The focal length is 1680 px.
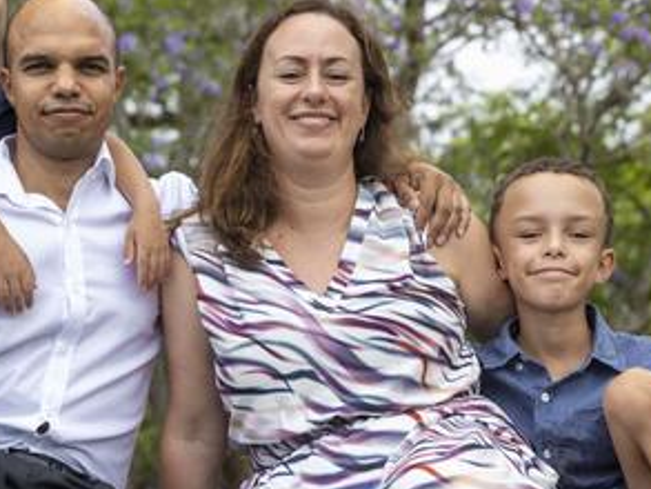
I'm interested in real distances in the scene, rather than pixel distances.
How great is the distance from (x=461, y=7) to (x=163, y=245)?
175 inches

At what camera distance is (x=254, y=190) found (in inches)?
175

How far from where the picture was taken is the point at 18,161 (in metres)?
4.38

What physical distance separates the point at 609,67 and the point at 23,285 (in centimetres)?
501

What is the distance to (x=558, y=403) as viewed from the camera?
4.31m

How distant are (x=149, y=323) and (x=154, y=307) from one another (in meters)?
0.04

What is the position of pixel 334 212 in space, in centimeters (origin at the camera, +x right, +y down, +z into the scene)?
(2, -8, 440)

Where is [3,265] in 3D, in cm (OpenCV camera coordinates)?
(-78, 5, 406)

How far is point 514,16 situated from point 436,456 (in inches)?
193

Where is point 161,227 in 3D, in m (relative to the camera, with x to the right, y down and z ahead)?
(-0.42, -0.04, 4.31)

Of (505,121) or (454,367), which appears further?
(505,121)

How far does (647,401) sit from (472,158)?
5.21 m

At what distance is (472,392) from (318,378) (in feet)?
1.36

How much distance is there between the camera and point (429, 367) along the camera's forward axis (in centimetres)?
414

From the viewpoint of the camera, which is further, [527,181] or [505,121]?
[505,121]

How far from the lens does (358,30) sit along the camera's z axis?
4.49 metres

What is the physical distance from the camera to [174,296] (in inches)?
170

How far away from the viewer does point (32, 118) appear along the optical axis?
13.9 ft

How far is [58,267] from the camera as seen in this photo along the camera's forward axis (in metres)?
4.25

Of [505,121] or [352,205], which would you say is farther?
[505,121]

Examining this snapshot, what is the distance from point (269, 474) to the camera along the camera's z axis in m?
4.14
